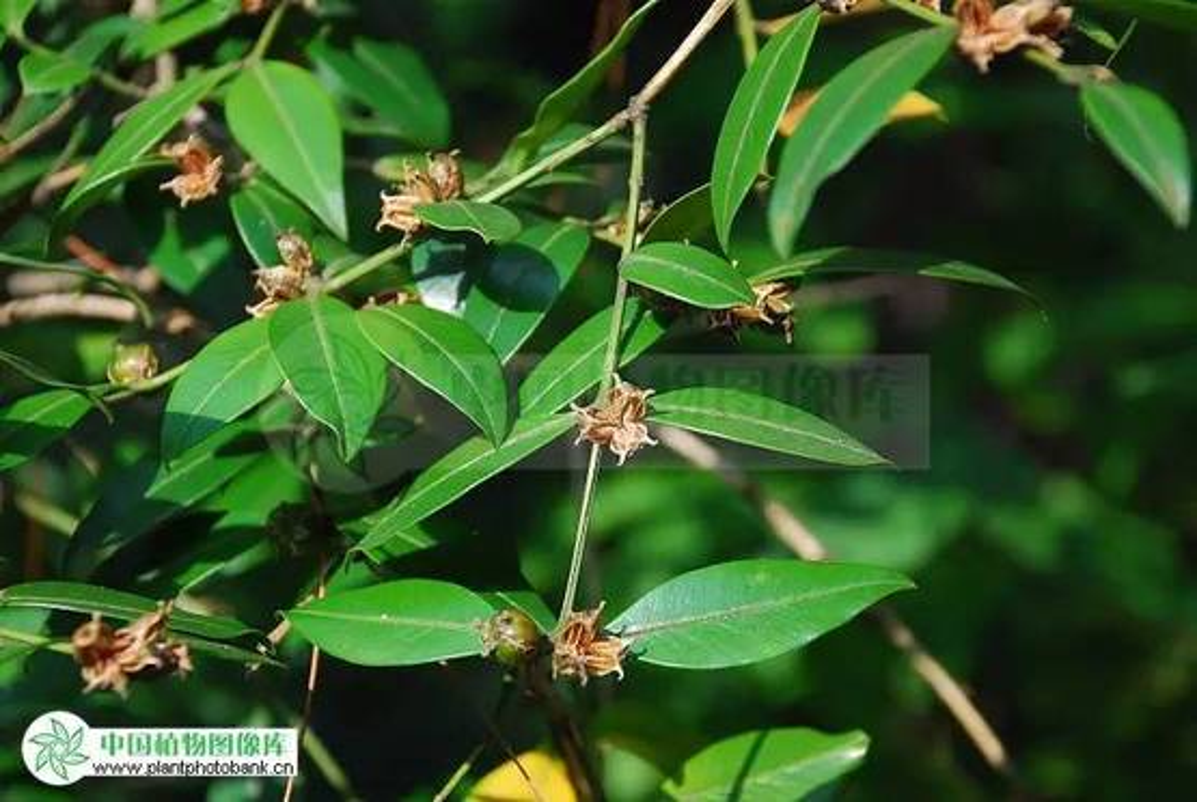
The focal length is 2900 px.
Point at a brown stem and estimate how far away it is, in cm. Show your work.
Position in the image: (881, 613)
Edge pixels: (665, 427), (1010, 764)
Apparent span = √((1010 - 665)² + (764 - 427)²) = 482 px
Actual span ≈ 11.0 cm
Depth = focal length · actual span / apparent span = 2900 · 11.0 / 482 = 66.2 cm
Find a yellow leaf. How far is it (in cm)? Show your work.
Position in the image: (896, 113)
Edge pixels: (781, 117), (941, 106)
Apparent span = √((941 - 781)² + (117 - 106)²) = 160 px
Actual span ≈ 3.3 cm
Depth = focal length · actual span / apparent span = 2900 · 3.3 / 160 = 59.8 cm
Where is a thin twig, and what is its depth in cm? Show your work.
Position in the image: (607, 356)
Edge pixels: (559, 624), (645, 111)
Apparent span = √((645 - 559)² + (624 - 111)²) = 520 px
Actual span ≈ 9.4 cm
Depth = focal length · actual span / apparent span = 2900 · 9.4 / 520 = 52.4 cm
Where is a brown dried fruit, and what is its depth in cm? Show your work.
Position in the image: (128, 652)
Edge pixels: (76, 658), (186, 645)
Apparent span = √((186 - 76)² + (658 - 645)²) = 111 px
Actual span ≈ 1.9 cm
Depth = focal length · actual span / apparent span = 2900 · 1.9 / 111 = 49.6 cm
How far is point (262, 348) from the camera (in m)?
0.53
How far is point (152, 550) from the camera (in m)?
0.56
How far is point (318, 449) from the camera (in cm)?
59.0
